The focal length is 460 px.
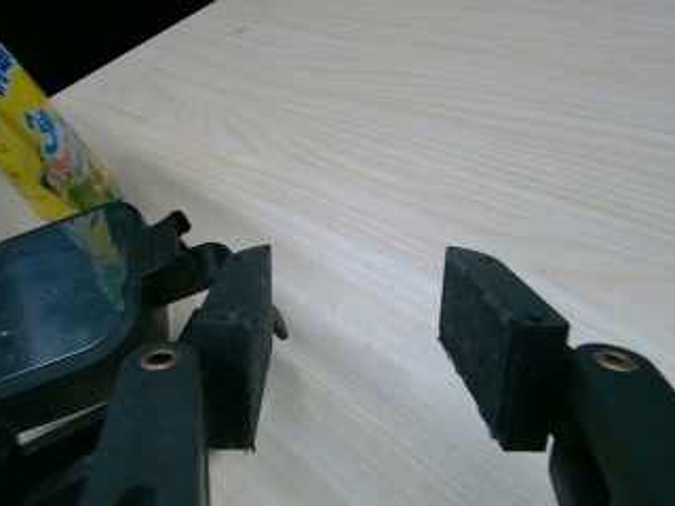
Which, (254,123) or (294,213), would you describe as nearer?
(294,213)

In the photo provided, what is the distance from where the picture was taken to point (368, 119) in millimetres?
330

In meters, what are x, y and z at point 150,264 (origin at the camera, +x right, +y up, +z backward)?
(-0.059, -0.004, -0.143)

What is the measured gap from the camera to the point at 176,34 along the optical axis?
0.514 meters

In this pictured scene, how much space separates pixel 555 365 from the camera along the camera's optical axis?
7.3 cm

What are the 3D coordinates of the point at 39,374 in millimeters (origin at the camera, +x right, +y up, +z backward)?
(-84, -34, -125)

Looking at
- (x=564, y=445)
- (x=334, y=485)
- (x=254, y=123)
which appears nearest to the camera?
(x=564, y=445)

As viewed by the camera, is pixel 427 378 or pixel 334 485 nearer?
pixel 334 485

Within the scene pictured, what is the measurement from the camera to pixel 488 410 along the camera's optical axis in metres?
0.080

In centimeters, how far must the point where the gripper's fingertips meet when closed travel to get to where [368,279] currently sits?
12.3

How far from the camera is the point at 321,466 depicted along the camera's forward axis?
0.587 feet

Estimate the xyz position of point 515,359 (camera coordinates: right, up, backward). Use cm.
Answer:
(2.8, -1.7, -7.3)

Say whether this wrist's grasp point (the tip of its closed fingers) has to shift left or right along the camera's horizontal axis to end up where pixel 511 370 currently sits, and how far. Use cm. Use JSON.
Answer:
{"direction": "right", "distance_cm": 2.3}

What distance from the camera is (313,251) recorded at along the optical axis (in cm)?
25.5

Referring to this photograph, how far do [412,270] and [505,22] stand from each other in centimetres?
27.1

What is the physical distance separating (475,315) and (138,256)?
0.110 metres

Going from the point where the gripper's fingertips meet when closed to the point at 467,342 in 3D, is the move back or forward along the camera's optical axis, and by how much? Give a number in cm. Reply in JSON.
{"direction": "back", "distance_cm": 2.4}

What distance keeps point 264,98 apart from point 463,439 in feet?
0.998

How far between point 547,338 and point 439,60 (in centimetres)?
34.0

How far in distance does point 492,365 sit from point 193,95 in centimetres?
39.6

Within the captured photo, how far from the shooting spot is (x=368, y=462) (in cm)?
17.7

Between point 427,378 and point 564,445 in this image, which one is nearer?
point 564,445

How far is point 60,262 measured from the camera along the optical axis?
6.07 inches

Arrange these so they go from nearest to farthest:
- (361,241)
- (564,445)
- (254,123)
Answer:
1. (564,445)
2. (361,241)
3. (254,123)

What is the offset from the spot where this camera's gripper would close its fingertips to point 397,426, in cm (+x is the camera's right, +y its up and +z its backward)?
(2.0, -6.3, -7.1)

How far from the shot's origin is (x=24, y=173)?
0.704 ft

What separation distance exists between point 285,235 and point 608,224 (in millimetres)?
168
